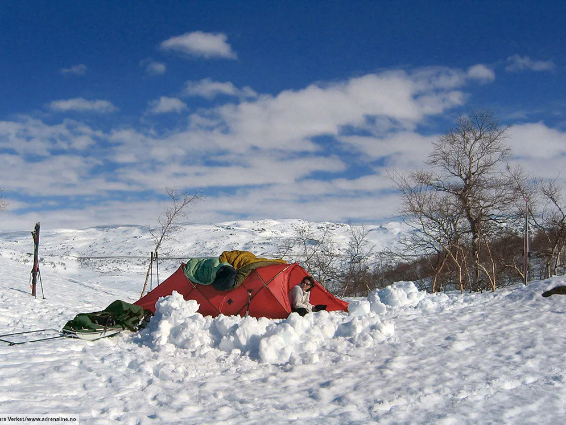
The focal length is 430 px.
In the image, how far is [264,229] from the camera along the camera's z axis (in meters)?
69.7

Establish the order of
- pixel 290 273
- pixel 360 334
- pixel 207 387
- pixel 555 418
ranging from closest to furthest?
pixel 555 418, pixel 207 387, pixel 360 334, pixel 290 273

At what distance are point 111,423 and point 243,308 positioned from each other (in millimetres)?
4706

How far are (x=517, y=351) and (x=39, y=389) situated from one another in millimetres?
5813

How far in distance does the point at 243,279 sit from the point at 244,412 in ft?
14.5

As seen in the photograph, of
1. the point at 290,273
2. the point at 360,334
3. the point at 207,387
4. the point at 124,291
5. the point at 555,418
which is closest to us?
the point at 555,418

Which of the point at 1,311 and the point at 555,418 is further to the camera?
the point at 1,311

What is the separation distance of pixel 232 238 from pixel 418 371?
5320 centimetres

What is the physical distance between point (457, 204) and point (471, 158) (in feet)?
9.27

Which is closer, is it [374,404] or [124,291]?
[374,404]

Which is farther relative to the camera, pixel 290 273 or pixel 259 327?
pixel 290 273

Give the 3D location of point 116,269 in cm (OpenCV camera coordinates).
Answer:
(-1218, 415, 3152)

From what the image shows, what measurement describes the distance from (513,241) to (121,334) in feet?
73.0

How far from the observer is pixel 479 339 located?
21.0ft

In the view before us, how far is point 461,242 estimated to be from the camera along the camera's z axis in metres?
19.0

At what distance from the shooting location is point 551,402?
4190 millimetres

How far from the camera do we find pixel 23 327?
8181 mm

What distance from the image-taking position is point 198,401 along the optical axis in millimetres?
4427

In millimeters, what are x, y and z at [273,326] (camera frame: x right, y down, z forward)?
(-132, 1642, 6230)

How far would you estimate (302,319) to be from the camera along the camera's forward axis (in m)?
6.42

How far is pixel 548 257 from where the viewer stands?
59.1 ft

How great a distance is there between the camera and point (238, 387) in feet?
16.0

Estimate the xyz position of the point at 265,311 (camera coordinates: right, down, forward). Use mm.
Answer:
(-348, 1964, 8516)
